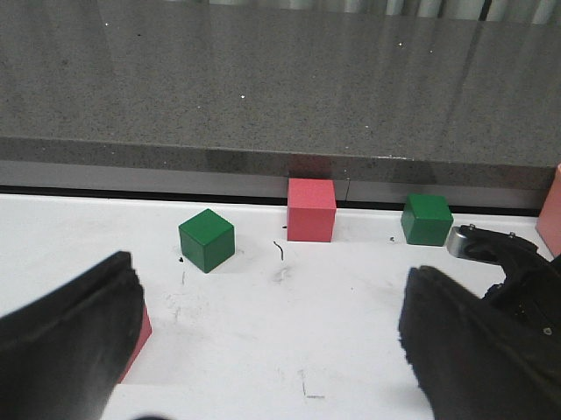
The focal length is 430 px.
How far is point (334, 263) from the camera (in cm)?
54.3
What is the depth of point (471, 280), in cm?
53.3
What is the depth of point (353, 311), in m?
0.487
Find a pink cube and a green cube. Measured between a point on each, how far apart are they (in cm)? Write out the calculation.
Pink cube: at (312, 207), depth ≈ 53.2 cm
Green cube: at (205, 235), depth ≈ 50.3 cm
Difference across the image ≈ 13.1 cm
Depth difference = 53.2 − 50.3 = 2.9 cm
Straight-line distance = √(difference across the image² + depth difference²) = √(13.1² + 2.9²) = 13.4 cm
